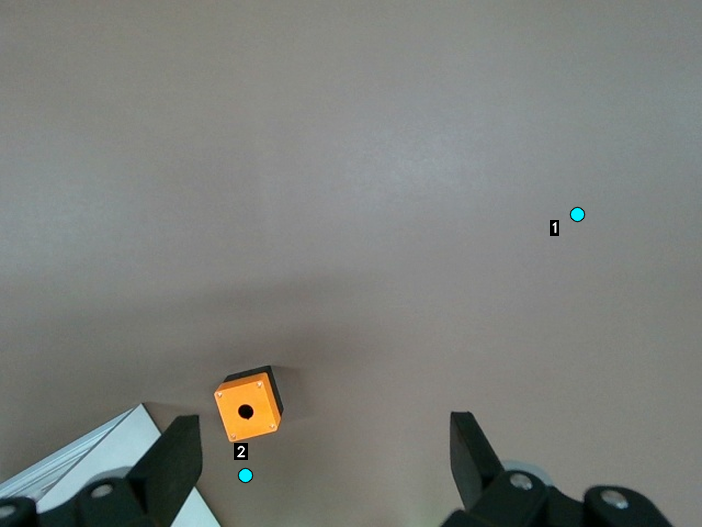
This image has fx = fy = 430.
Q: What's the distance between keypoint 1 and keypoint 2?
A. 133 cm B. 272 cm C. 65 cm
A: C. 65 cm
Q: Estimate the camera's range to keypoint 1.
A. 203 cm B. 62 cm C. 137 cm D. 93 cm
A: B. 62 cm
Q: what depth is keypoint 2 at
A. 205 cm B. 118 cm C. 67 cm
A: C. 67 cm
